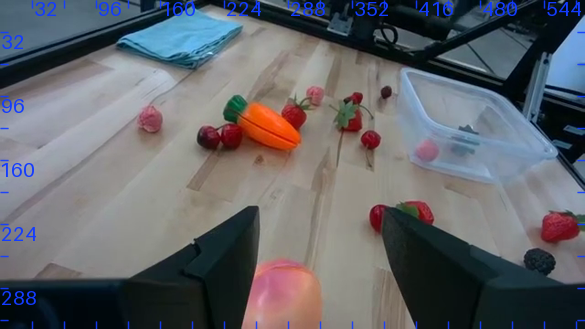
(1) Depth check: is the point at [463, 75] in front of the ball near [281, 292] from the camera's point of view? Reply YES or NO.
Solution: NO
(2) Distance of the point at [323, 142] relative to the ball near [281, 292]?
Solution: 237 mm
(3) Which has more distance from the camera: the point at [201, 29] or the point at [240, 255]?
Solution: the point at [201, 29]
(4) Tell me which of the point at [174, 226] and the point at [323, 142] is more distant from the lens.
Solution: the point at [323, 142]
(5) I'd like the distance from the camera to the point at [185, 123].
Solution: 355 mm
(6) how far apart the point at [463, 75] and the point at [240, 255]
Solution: 805 mm
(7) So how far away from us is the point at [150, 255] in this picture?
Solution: 227 mm
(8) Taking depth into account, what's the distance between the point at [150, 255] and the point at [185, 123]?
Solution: 177 mm
